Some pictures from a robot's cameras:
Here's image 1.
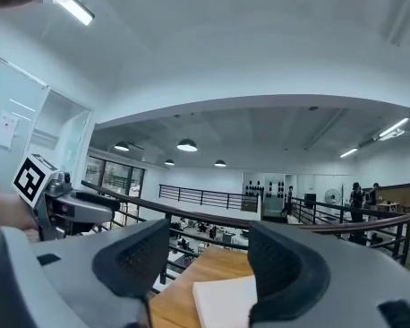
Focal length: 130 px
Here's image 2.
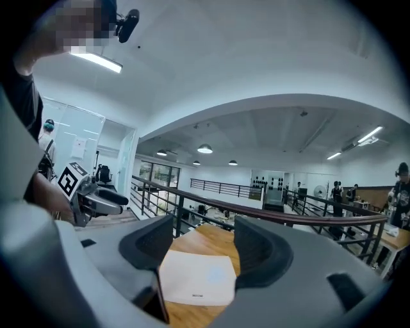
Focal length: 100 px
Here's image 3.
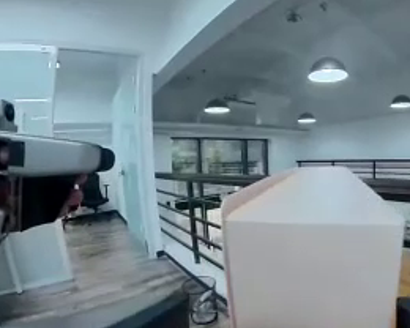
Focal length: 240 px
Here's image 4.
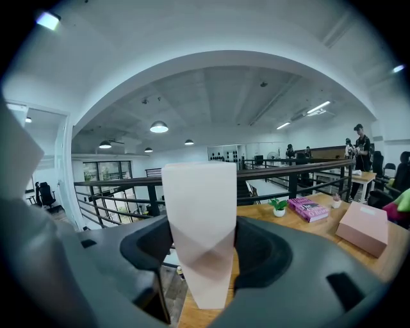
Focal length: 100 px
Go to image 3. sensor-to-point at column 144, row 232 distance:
291 cm
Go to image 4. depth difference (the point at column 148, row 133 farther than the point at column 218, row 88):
264 cm
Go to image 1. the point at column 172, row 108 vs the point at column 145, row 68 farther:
the point at column 145, row 68
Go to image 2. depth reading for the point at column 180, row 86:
183 cm
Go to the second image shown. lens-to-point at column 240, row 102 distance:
98 cm
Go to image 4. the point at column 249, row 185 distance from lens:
520 cm
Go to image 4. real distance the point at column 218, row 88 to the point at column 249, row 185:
491 cm
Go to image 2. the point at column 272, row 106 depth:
89 cm
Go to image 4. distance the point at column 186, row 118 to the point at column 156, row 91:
236 cm
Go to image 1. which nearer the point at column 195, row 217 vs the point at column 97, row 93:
the point at column 195, row 217
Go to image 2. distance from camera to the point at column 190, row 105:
144 cm
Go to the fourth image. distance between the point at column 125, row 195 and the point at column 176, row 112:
597 cm
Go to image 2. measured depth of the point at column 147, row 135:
238 cm
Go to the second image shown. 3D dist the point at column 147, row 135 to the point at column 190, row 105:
164 cm
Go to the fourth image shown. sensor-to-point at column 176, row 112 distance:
394 cm
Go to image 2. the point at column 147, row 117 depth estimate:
258 cm
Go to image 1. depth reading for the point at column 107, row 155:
502 cm
